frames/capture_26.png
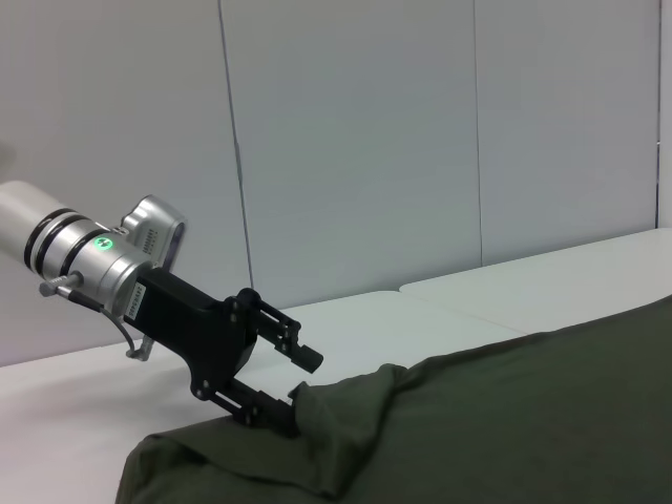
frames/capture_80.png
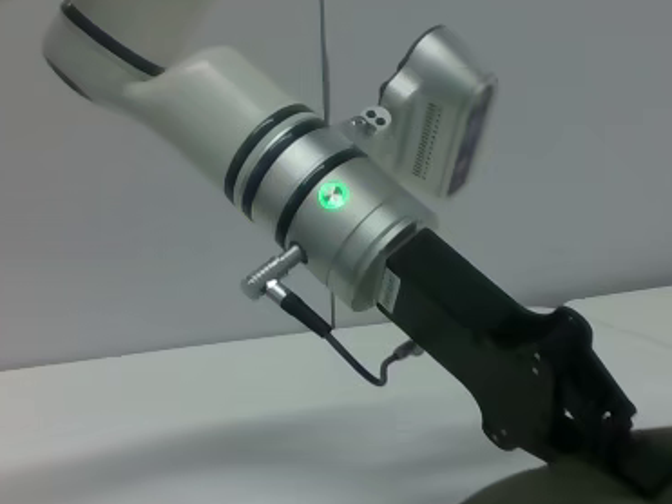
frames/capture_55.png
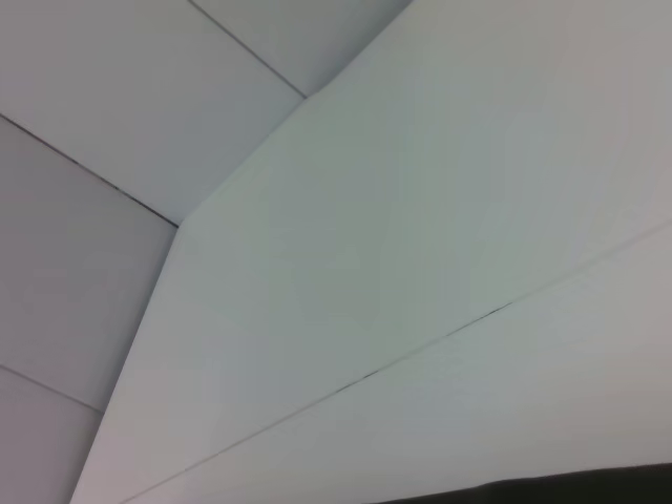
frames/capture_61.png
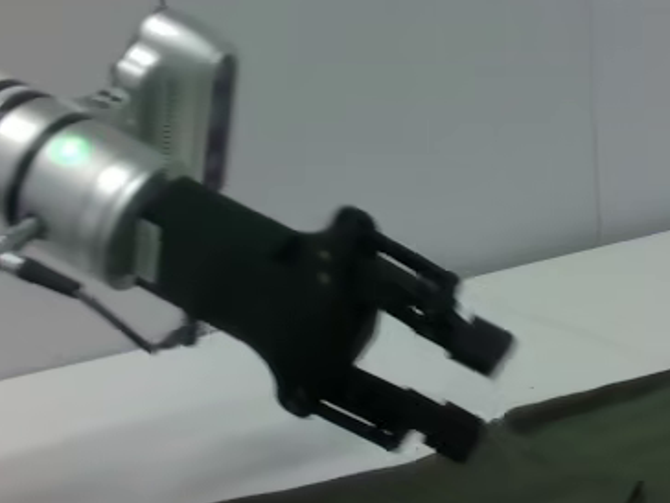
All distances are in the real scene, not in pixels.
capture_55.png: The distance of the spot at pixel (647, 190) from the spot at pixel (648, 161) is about 2cm.
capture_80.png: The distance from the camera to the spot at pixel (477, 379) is 51cm.
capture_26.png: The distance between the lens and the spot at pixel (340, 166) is 88cm.
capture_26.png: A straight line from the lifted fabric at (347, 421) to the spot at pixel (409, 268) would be 49cm long.
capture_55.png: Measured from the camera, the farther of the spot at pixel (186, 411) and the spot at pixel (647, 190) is the spot at pixel (186, 411).
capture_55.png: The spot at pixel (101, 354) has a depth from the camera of 101cm.
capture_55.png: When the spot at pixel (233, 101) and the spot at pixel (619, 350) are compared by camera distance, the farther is the spot at pixel (233, 101).
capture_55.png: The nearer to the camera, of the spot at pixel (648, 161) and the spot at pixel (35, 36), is the spot at pixel (648, 161).
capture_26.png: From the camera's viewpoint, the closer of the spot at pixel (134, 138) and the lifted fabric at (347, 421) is the lifted fabric at (347, 421).
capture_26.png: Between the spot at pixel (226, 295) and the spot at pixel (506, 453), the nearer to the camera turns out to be the spot at pixel (506, 453).
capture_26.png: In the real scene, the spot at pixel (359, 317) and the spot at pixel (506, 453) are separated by 38cm, point to point.
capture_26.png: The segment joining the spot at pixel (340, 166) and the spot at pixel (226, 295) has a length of 23cm.
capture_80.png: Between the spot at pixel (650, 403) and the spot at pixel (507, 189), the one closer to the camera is the spot at pixel (650, 403).
